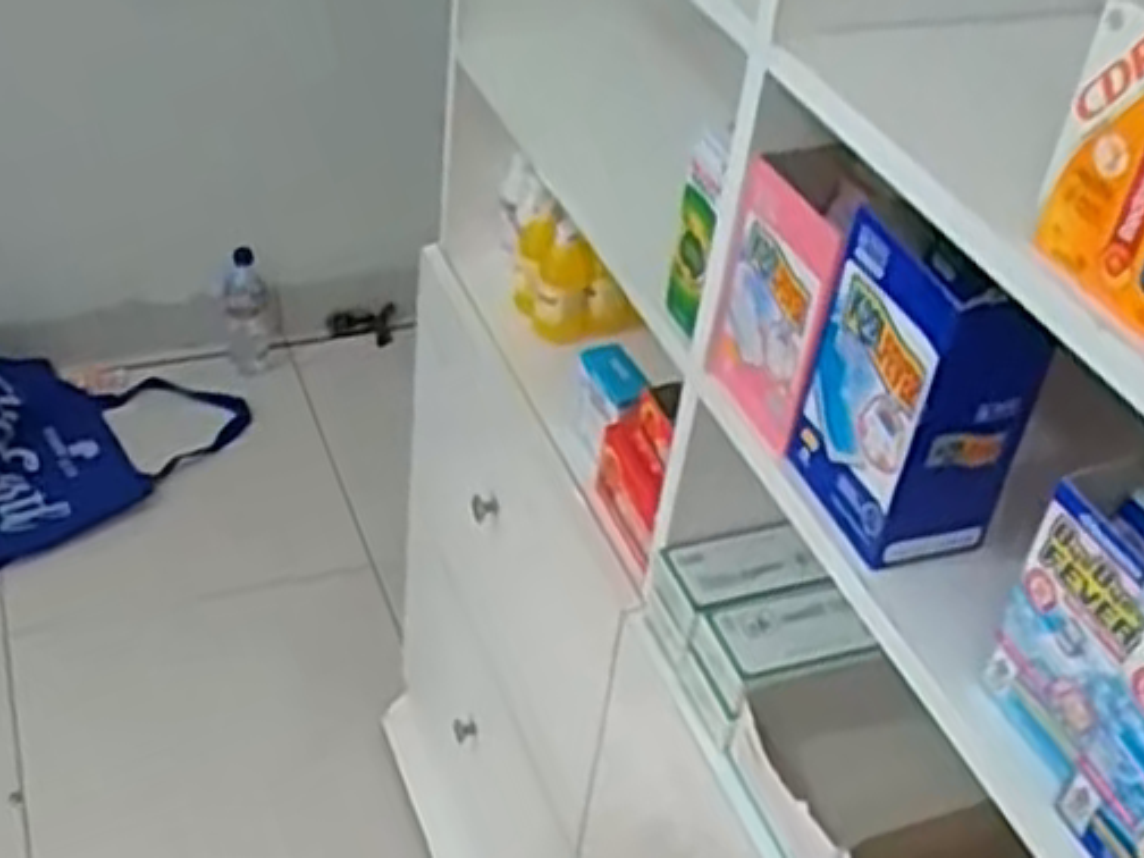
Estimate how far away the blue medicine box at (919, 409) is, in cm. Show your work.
Opposite edges: (963, 256), (860, 560)
Actual span ≈ 16.6 cm
Apparent span = sqrt((963 - 860)^2 + (560 - 256)^2) = 321 px
Focal length ≈ 1400 px
Depth = focal length * actual span / apparent span = 1400 * 16.6 / 321 = 72.4 cm
